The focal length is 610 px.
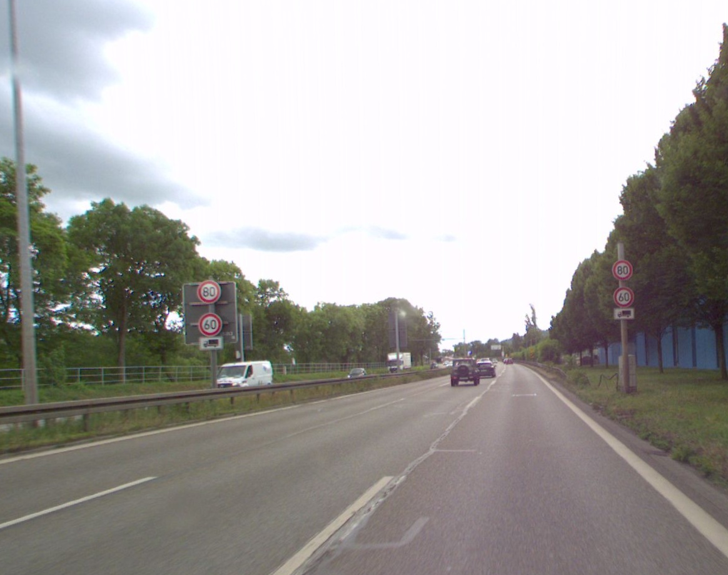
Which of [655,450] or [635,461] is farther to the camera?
[655,450]

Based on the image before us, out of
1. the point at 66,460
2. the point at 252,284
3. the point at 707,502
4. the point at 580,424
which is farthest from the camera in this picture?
the point at 252,284

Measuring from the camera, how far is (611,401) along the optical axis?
18288 millimetres

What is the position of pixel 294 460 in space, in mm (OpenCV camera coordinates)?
(-1002, 2682, 9736)

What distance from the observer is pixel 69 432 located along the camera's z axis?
46.7 ft

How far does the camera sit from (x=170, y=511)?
22.0ft

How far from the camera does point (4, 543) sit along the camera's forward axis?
5966mm

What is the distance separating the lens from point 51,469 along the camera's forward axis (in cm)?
1016

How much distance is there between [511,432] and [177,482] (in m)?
6.61

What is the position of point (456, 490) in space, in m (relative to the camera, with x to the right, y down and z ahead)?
(1.11, 2.36, 6.93)

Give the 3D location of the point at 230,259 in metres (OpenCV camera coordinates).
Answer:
(-12.76, -2.54, 68.36)

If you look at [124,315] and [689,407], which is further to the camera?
[124,315]

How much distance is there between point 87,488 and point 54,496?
442 mm

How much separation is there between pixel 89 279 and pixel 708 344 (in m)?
44.4

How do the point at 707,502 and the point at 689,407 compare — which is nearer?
the point at 707,502

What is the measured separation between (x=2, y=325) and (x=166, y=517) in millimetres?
40189

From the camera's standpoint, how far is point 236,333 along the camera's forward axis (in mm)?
21551

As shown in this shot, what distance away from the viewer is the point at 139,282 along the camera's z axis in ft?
156

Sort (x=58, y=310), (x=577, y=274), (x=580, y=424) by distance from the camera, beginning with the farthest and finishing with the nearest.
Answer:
(x=577, y=274) > (x=58, y=310) > (x=580, y=424)

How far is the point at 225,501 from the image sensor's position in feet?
23.1

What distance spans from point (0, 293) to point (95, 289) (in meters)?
5.82

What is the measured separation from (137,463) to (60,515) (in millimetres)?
3413

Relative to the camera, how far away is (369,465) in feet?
29.6
